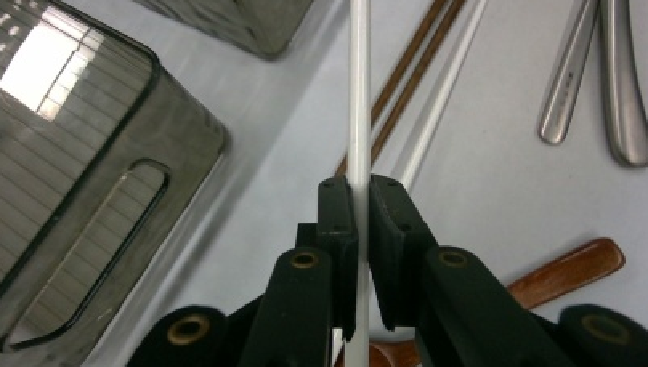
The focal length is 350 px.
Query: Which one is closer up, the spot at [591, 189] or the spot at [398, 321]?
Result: The spot at [398, 321].
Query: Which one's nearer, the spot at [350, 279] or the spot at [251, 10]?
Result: The spot at [350, 279].
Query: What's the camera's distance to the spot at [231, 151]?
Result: 19.1 centimeters.
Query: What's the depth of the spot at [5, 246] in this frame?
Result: 19.4 centimeters.
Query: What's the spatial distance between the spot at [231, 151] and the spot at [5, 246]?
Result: 13.7 centimeters.
